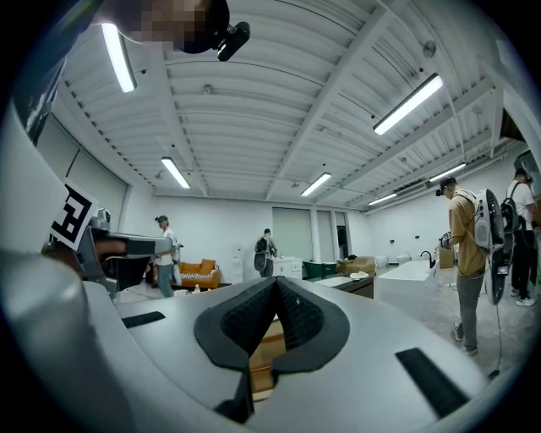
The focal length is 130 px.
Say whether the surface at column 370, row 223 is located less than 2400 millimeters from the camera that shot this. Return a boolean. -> False
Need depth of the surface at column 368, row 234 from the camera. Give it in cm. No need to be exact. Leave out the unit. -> 493
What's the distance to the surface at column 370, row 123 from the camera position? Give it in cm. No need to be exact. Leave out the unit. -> 145
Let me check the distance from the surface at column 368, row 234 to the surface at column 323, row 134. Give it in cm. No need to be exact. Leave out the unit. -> 504
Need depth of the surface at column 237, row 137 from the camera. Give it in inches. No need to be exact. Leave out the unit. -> 72
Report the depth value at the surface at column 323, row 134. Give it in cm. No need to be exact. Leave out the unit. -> 177
